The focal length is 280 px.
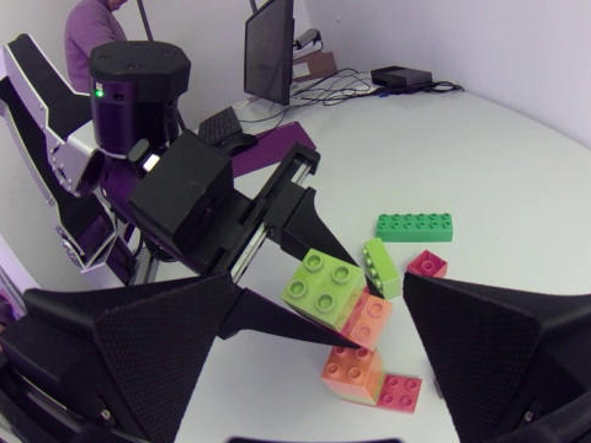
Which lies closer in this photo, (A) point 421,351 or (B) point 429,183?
(A) point 421,351

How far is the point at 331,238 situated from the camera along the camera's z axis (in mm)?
160

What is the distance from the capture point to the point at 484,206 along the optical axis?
0.325 m

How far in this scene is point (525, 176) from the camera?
0.338 metres

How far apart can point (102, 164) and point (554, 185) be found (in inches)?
21.92

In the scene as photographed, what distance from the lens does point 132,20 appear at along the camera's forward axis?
1.706 meters

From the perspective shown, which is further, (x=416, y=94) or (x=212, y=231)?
(x=416, y=94)

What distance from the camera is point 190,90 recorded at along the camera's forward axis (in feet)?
7.415

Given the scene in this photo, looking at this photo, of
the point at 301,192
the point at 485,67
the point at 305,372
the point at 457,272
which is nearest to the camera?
the point at 301,192

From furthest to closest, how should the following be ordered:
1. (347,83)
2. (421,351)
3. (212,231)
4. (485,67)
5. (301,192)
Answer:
(347,83) > (485,67) > (421,351) > (301,192) > (212,231)

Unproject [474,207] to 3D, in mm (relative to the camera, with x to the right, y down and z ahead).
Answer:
(246, -17, 331)

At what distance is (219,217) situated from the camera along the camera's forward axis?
0.146 meters

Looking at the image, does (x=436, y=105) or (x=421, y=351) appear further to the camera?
(x=436, y=105)

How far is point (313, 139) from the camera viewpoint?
65.8cm

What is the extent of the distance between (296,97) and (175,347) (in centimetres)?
113.4

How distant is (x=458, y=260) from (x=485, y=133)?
14.43 inches

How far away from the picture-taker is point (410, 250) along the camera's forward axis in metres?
0.314

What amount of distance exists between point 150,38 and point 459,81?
97.76 inches

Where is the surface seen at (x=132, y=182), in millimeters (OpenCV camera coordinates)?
(-104, -23, 155)

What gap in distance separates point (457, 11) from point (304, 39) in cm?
64.6

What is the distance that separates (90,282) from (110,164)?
10.57 inches

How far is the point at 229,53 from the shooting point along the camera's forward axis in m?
2.130

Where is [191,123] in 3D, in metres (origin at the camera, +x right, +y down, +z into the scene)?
(-1.014, -0.918, 2.445)
